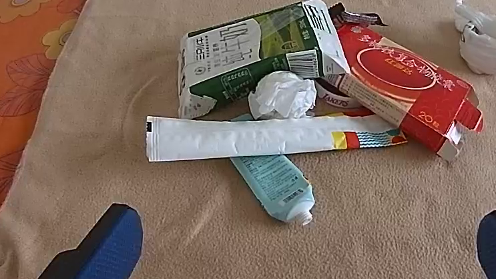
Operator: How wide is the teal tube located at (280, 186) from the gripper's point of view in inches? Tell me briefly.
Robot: Best guess: 1.4 in.
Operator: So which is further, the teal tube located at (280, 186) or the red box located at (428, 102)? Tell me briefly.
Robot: Farther: the red box
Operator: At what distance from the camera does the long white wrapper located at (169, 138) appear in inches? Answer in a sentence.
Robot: The depth is 10.6 in.
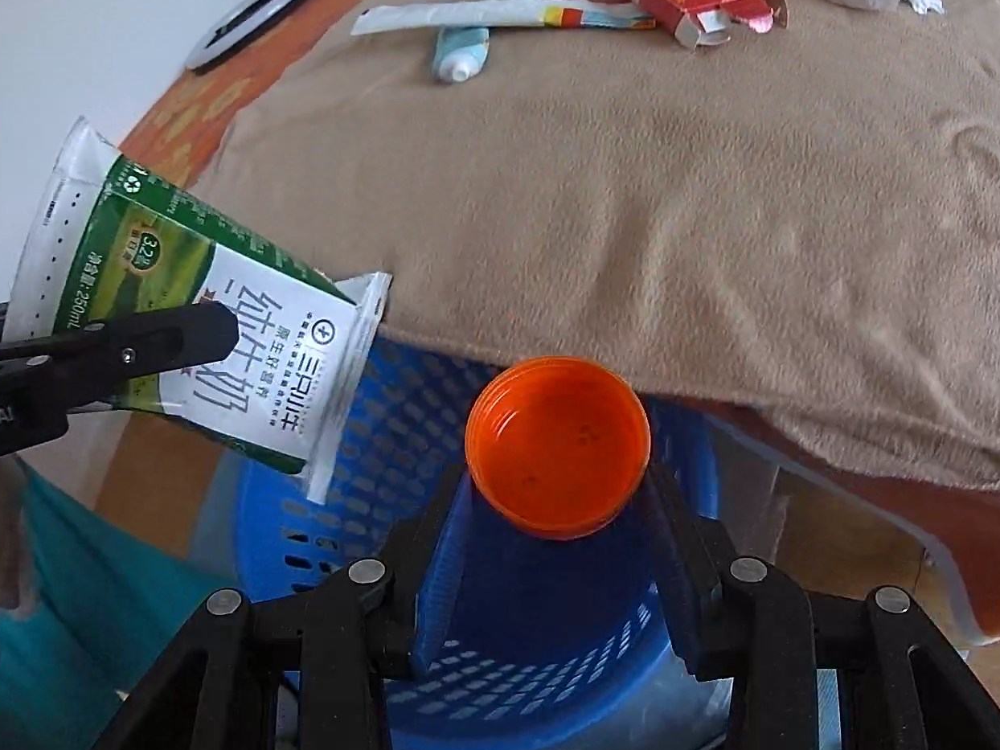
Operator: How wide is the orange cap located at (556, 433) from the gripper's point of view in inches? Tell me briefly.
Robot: Best guess: 1.9 in.
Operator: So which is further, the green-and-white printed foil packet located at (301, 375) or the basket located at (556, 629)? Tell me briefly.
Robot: Farther: the basket
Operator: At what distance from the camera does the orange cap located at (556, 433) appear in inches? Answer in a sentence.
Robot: The depth is 5.3 in.
